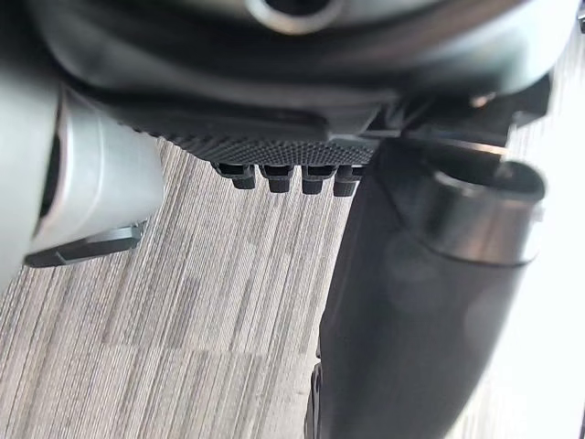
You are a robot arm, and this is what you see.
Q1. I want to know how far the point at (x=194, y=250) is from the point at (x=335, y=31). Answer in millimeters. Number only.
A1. 591

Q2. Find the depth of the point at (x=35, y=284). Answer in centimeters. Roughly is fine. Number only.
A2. 45

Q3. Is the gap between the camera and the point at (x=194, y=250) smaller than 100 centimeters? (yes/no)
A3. yes

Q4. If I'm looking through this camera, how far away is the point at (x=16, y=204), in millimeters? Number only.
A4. 73

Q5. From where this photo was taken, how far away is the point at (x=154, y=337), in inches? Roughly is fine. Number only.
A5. 21

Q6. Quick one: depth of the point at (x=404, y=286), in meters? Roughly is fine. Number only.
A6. 0.05

